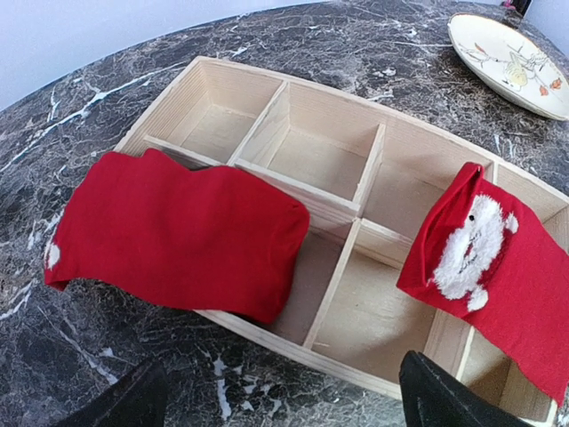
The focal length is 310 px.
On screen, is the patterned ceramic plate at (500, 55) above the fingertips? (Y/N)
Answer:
Y
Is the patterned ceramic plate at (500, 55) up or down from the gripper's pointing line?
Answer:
up
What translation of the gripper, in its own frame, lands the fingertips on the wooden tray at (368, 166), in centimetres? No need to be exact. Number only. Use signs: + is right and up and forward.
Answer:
5, 4, 11
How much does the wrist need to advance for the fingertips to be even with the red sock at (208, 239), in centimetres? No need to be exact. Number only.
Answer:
6
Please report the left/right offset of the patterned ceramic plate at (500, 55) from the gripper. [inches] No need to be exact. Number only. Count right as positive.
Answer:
11
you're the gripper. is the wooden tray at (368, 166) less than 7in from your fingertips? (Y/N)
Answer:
Y
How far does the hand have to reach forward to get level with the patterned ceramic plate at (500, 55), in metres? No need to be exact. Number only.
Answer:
0.28
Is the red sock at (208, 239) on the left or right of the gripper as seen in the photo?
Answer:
left
